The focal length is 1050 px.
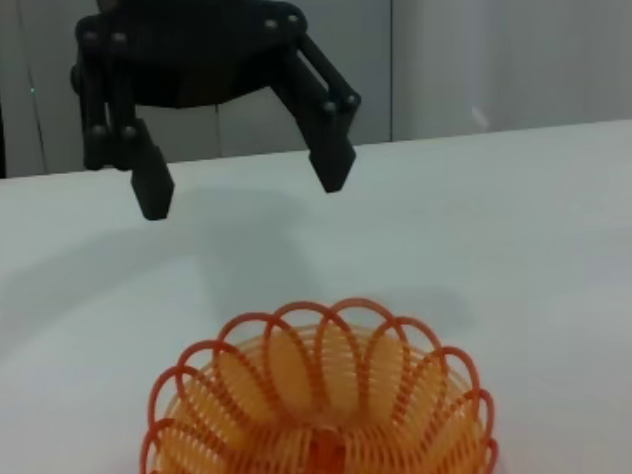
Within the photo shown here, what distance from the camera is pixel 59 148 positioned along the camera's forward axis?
2013mm

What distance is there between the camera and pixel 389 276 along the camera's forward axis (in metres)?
0.63

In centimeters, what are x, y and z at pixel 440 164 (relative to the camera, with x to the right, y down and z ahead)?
(9.1, -5.4, 77.7)

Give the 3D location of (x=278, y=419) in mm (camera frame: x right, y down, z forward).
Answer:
(-17, 83, 478)

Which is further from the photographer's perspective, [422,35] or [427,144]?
[422,35]

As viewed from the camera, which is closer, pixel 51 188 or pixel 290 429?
pixel 290 429

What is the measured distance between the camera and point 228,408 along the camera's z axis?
470mm

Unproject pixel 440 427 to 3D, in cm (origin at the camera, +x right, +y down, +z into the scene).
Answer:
(5.3, 8.2, 45.6)

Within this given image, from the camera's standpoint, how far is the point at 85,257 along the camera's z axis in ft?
2.12

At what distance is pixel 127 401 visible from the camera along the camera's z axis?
0.52 m

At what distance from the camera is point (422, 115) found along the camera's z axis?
6.057 feet

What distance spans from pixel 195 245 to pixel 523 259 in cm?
20.3

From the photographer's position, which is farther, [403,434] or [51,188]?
[51,188]

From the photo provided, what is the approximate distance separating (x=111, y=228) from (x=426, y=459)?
30.9 cm

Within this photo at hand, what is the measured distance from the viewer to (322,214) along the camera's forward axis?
0.70 metres

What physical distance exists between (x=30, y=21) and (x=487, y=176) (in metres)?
1.36

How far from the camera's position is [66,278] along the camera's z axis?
0.62m

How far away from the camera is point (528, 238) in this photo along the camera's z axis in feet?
2.21

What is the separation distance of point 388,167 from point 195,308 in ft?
0.76

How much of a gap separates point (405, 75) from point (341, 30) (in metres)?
0.17

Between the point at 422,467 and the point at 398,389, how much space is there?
0.04m

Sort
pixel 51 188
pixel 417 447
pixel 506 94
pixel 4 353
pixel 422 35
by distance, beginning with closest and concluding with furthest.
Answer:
pixel 417 447
pixel 4 353
pixel 51 188
pixel 506 94
pixel 422 35

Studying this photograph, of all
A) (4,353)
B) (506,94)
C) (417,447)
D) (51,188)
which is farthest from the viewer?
(506,94)
